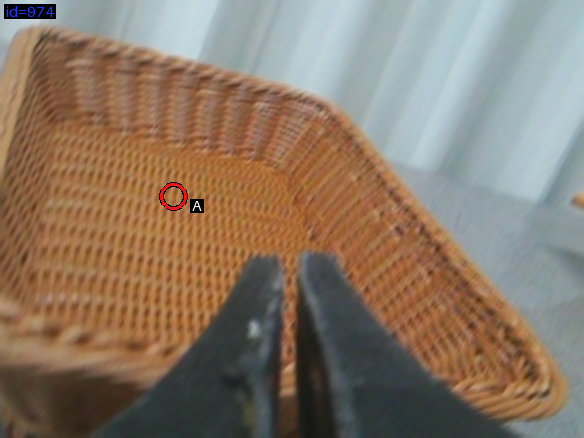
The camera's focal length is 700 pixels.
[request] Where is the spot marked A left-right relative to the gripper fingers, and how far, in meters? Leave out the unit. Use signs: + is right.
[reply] -0.065
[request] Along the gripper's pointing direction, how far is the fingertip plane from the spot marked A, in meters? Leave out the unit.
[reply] 0.291
